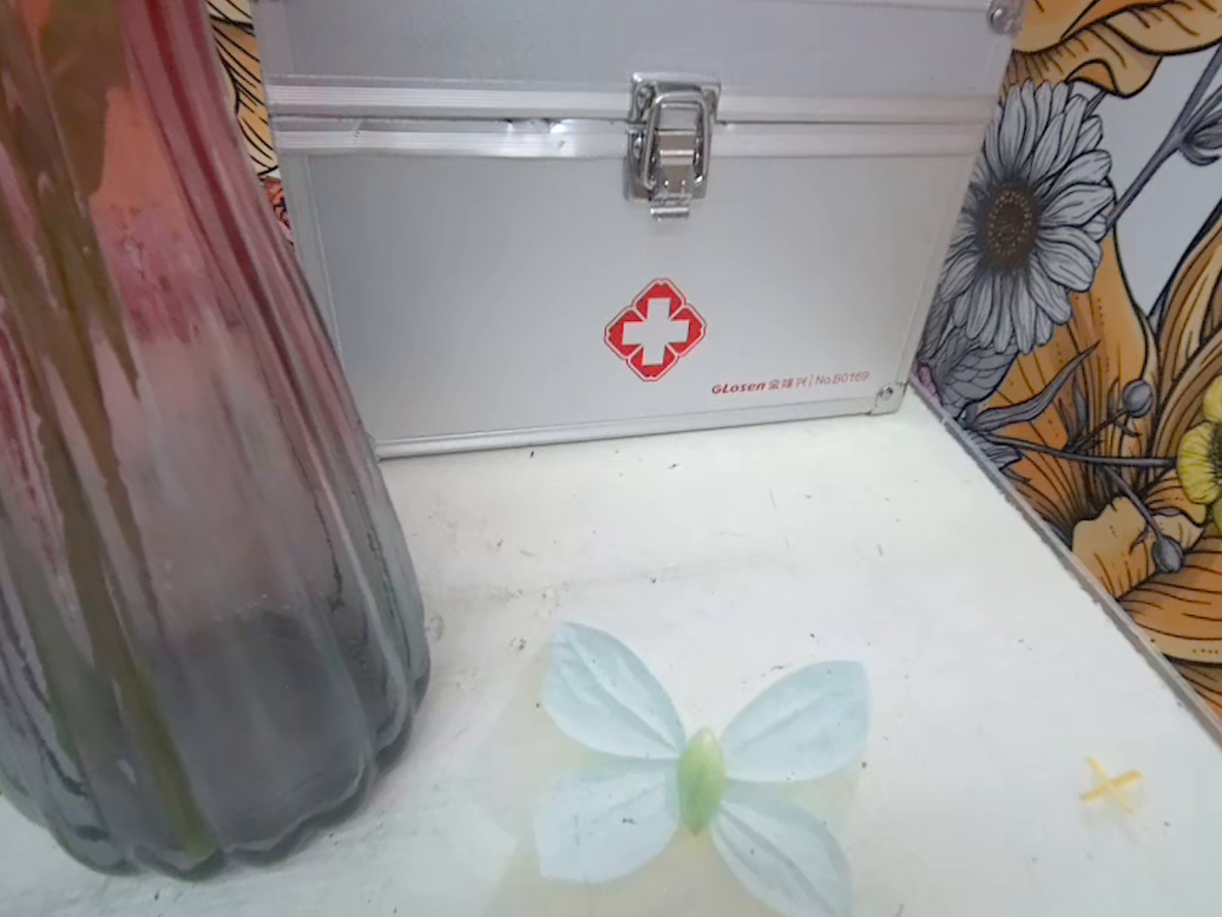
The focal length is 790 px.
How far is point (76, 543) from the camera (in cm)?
14.1
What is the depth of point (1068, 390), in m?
0.387
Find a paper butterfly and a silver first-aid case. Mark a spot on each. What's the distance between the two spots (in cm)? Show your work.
Paper butterfly: at (676, 779), depth ≈ 22.7 cm
Silver first-aid case: at (629, 130), depth ≈ 26.6 cm
Offset across the image ≈ 19.2 cm
Depth offset = 26.6 − 22.7 = 3.9 cm
Distance = √(offset across the image² + depth offset²) = √(19.2² + 3.9²) = 19.6 cm
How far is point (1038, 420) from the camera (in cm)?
40.9
